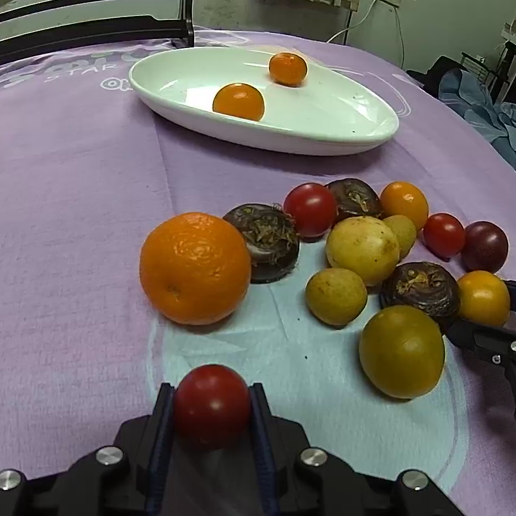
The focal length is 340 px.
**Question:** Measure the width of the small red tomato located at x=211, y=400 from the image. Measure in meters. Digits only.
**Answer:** 0.024

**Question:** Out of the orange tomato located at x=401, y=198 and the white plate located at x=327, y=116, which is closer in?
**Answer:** orange tomato

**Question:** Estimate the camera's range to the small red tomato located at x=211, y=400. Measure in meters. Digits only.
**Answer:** 0.102

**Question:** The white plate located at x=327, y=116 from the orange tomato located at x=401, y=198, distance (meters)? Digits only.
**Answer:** 0.155

